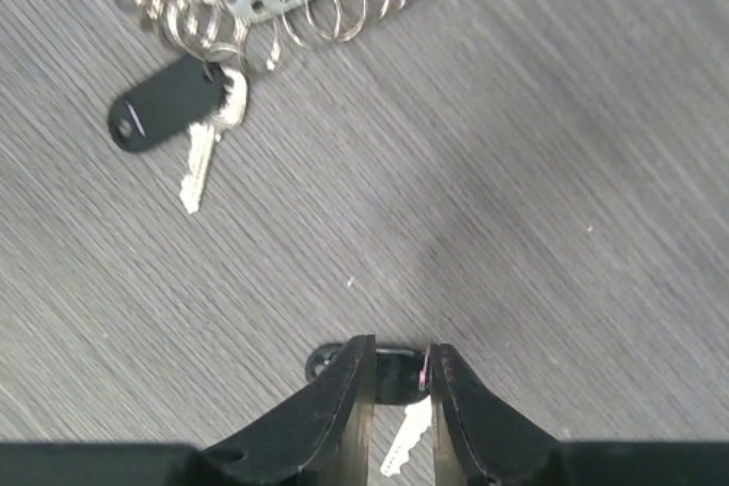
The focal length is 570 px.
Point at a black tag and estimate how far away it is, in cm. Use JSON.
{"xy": [182, 92], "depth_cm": 19.6}
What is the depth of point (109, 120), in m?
0.202
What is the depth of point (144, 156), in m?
0.206
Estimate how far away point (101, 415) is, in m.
0.230
